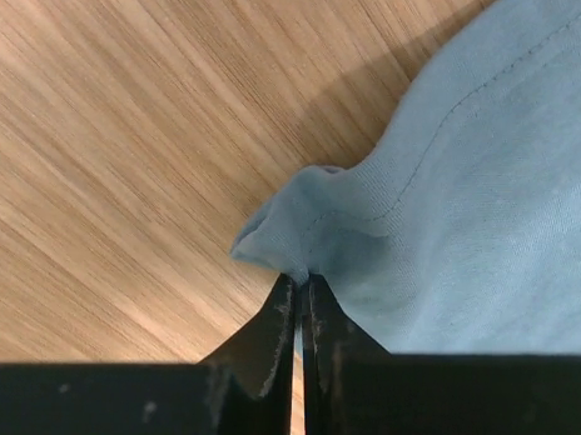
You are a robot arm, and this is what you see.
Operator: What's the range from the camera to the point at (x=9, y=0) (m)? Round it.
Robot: roughly 0.11 m
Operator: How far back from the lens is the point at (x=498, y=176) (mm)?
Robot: roughly 140 mm
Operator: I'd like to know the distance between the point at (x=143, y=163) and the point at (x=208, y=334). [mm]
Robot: roughly 60 mm
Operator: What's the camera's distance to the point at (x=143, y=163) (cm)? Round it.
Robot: roughly 13 cm
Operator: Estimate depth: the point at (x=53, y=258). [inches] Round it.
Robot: roughly 6 in
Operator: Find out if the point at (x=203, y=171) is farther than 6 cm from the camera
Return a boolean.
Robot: true
